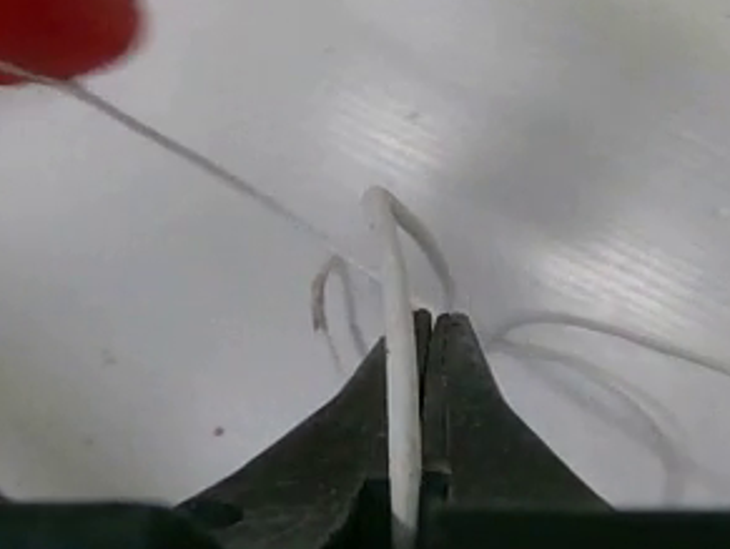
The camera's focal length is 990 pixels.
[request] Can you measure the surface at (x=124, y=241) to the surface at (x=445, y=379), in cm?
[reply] Approx. 40.0 centimeters
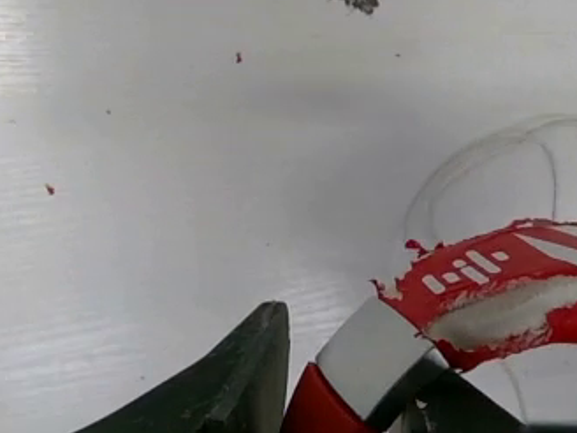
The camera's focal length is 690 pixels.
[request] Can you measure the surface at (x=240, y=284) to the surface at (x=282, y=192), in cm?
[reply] Approx. 5.5 centimeters
